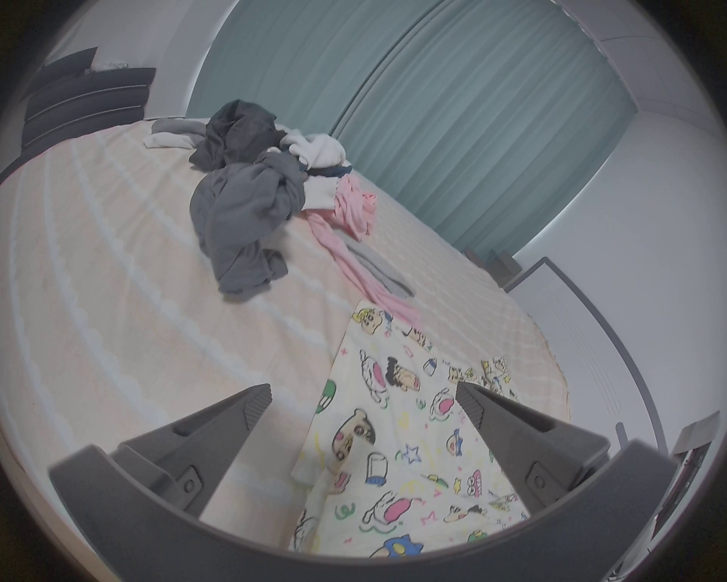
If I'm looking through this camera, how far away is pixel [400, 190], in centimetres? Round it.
133 cm
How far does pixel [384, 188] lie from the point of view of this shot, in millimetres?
1347 mm
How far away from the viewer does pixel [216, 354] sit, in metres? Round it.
0.15 m
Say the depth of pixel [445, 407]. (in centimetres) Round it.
27 cm
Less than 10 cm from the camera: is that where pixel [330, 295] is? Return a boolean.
False
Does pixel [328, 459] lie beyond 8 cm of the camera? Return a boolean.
True
